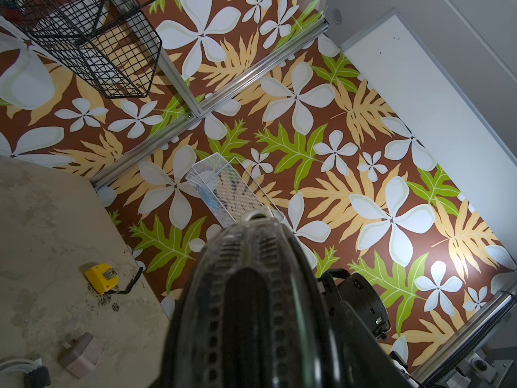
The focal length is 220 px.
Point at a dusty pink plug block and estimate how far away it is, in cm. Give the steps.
Location: (82, 355)
Endpoints: (72, 344), (93, 369)
Size in the image = sqrt((93 - 72)^2 + (369 - 344)^2) = 33 px
True size ≈ 5.1 cm
Depth = focal length * true size / size in the image = 220 * 5.1 / 33 = 34.0 cm
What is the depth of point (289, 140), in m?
0.75
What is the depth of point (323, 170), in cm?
72.7
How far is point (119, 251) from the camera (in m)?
0.59
